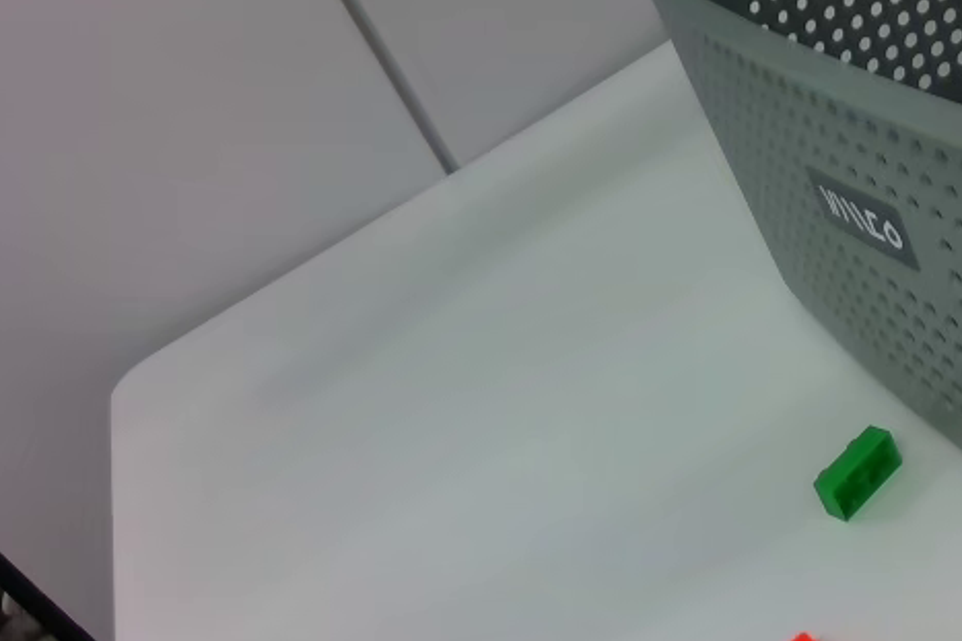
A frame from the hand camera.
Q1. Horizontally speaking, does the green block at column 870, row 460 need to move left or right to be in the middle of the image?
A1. Left.

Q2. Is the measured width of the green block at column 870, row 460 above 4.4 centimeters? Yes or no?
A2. No.

